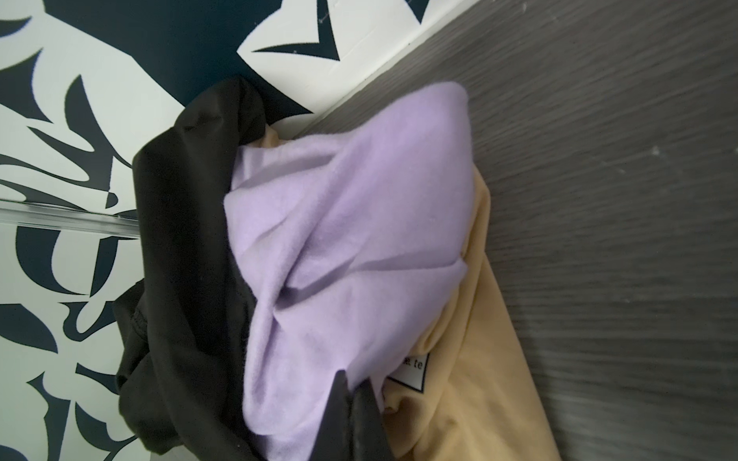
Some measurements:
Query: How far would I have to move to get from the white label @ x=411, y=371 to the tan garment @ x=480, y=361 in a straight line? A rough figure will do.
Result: Somewhere around 30 millimeters.
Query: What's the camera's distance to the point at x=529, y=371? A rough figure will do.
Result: The depth is 109 millimeters.
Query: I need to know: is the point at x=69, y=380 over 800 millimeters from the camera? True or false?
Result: False.
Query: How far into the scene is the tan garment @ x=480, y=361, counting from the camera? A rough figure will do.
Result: I'd estimate 113 millimeters.
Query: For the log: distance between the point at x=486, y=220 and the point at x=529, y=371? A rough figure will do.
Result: About 59 millimeters apart.
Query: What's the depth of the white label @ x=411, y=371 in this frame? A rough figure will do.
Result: Close to 122 millimeters.
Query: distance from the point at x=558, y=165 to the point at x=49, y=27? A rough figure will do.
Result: Looks like 332 millimeters.
